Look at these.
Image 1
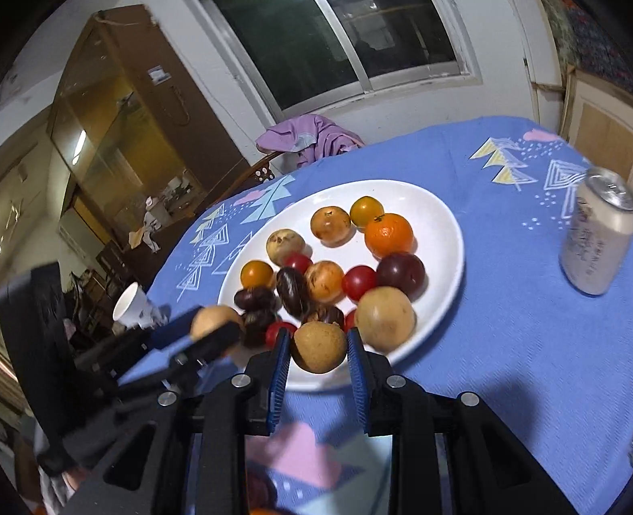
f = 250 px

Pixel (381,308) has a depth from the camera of 15.0 cm.
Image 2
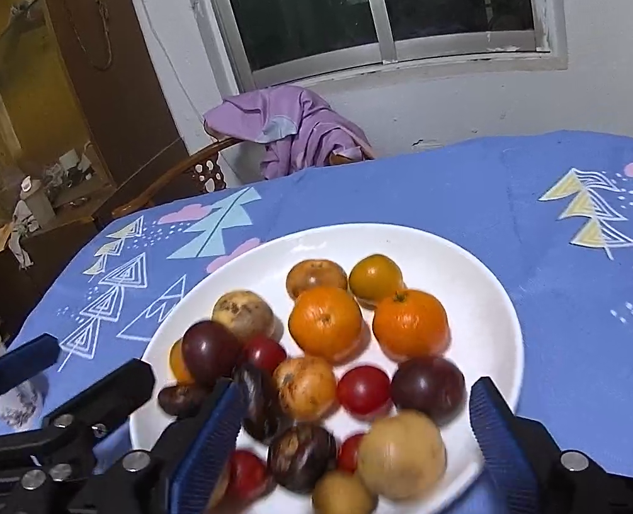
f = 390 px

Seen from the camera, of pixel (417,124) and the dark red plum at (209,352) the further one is pixel (417,124).
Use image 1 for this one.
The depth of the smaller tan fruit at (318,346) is 10.9 cm.
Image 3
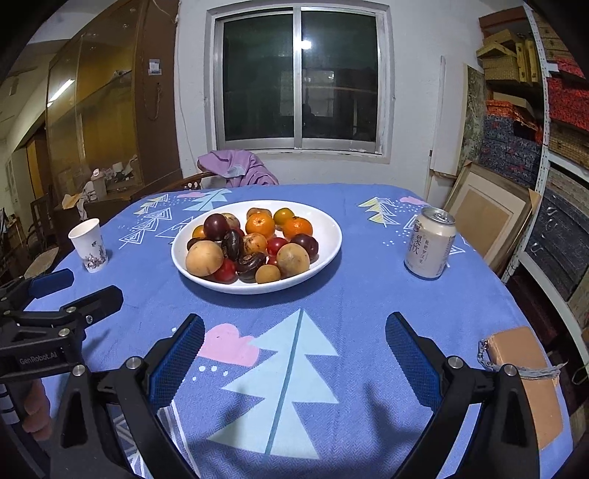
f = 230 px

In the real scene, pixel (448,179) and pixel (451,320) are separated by 144.3 cm, point to point.
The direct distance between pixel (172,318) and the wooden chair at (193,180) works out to 109.0 cm.
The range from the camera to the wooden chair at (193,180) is 112.1 cm.
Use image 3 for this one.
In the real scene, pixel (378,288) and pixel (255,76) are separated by 155.4 cm, point to point.
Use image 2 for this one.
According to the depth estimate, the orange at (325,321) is 22.8 cm from the camera.
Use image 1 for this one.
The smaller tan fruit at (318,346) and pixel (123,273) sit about 210.6 cm from each other.
